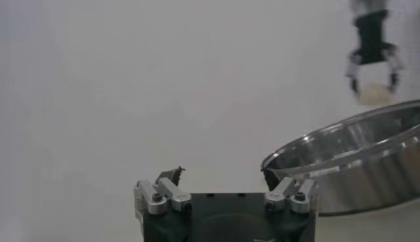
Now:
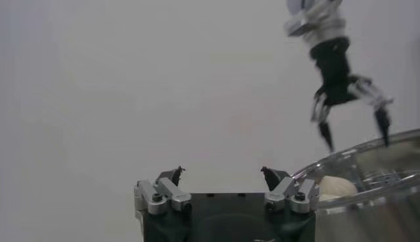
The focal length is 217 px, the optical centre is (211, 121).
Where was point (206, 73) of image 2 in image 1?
[200, 50]
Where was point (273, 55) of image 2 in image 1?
[267, 32]
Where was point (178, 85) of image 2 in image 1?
[172, 61]
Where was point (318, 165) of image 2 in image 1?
[306, 138]
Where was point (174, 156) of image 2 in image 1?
[169, 132]
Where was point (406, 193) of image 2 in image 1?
[379, 155]
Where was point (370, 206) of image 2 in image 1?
[348, 168]
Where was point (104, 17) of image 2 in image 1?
out of view
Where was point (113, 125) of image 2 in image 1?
[108, 102]
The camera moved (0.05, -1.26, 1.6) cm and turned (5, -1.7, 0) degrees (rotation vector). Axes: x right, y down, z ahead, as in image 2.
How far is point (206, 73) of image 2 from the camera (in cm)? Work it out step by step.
Same point in image 1: (200, 50)
Lens distortion: small
With the camera's turn undone = (200, 50) rotated by (-5, 1.7, 0) degrees = (207, 70)
Parallax in y = 70 - 73 = -3 px, too small to triangulate
Depth: about 66.7 cm
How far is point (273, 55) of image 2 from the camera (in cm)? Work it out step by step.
Same point in image 1: (267, 32)
Lens distortion: small
With the camera's turn undone = (267, 32) rotated by (-5, 1.7, 0) degrees = (272, 53)
Parallax in y = 53 - 55 = -2 px, too small to triangulate
Depth: about 70.5 cm
